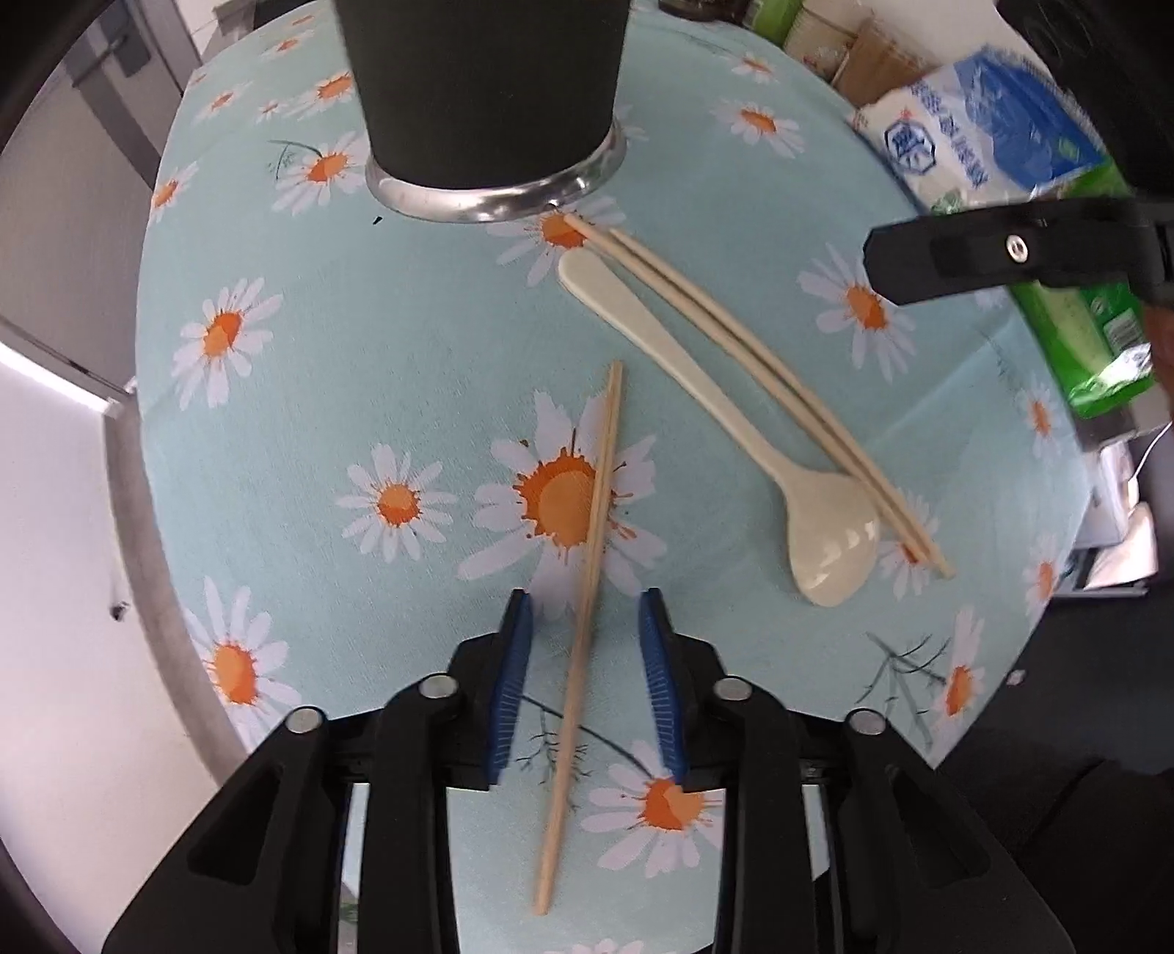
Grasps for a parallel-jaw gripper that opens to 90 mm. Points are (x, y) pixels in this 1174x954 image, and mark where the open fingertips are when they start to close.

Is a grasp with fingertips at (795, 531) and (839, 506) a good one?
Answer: No

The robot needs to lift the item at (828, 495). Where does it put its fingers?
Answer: [[740, 536], [874, 481]]

